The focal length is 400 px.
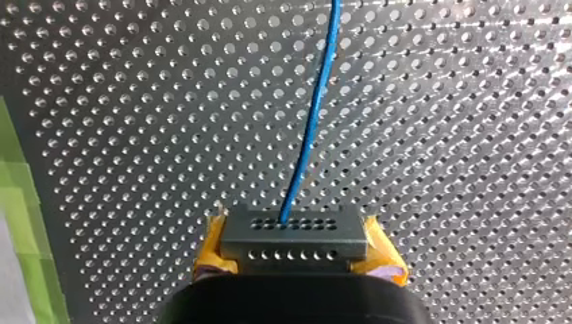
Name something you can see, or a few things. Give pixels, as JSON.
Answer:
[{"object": "blue cable", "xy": [312, 128]}, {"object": "grey connector", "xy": [294, 232]}]

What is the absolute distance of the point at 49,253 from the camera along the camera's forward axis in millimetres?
446

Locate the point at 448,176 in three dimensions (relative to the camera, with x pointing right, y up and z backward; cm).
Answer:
(15.5, -0.3, -39.3)

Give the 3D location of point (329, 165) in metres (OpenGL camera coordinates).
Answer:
(0.041, 0.008, -0.392)

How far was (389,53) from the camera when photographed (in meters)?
0.348

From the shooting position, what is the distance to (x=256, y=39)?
34.7 cm

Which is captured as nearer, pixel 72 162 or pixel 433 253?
pixel 72 162

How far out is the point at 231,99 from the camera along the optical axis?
0.369 metres

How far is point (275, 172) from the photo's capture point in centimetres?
39.7

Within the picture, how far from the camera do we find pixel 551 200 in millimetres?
402

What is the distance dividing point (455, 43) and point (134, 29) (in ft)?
0.893

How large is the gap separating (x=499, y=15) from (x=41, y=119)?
0.415 meters

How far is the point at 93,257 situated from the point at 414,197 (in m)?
0.348

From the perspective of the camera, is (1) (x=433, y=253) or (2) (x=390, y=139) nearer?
(2) (x=390, y=139)

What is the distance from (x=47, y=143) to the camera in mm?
393

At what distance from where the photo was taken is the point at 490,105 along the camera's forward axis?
0.364m

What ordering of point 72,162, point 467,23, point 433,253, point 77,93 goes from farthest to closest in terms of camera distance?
1. point 433,253
2. point 72,162
3. point 77,93
4. point 467,23

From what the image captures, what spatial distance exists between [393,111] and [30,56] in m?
0.329
